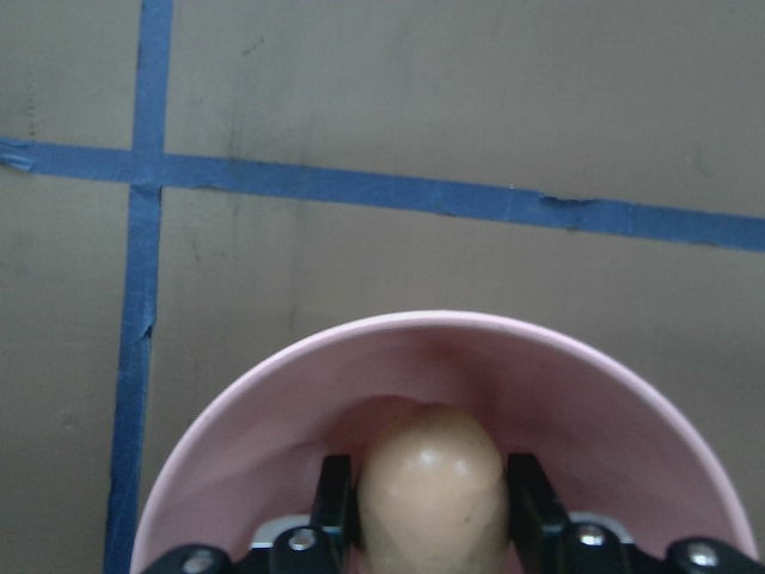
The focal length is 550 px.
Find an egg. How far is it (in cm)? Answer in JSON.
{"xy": [432, 489], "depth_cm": 13.4}
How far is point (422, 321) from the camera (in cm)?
11.1
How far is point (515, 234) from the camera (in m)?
0.165
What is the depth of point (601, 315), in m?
0.165
